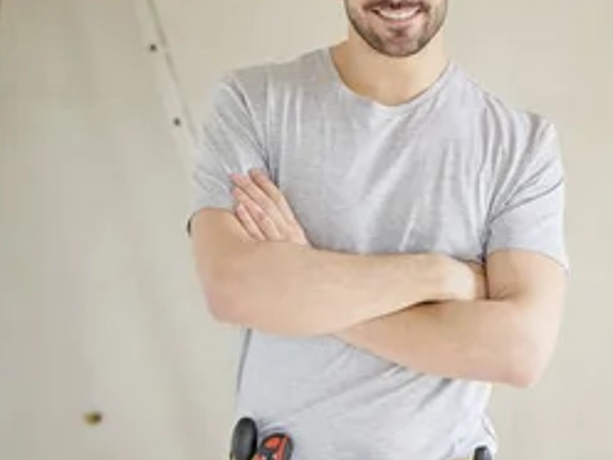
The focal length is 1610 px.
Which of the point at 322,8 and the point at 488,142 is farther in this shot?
the point at 322,8

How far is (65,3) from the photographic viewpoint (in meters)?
6.08

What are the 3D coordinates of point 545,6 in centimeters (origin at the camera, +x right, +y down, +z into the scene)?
(90, -84, 601)

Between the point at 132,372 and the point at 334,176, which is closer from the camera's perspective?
the point at 334,176

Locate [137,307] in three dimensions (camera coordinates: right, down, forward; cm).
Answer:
(-63, 29, 613)

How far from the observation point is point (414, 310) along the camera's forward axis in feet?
6.73

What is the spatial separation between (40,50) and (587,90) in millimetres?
2063

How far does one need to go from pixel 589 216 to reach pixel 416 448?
4.12 meters

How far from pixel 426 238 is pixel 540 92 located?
404 centimetres

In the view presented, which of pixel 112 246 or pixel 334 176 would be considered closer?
pixel 334 176

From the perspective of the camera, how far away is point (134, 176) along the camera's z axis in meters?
6.10

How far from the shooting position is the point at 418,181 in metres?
2.11

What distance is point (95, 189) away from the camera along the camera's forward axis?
241 inches

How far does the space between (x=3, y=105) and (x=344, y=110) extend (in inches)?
165

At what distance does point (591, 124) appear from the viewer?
6049 mm

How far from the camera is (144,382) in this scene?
20.2 ft

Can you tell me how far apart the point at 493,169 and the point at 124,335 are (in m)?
4.16

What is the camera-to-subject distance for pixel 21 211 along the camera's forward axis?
6127 millimetres

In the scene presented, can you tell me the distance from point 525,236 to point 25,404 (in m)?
4.30

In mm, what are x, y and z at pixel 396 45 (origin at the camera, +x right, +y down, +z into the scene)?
(117, -239, 2075)

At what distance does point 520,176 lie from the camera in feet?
6.99
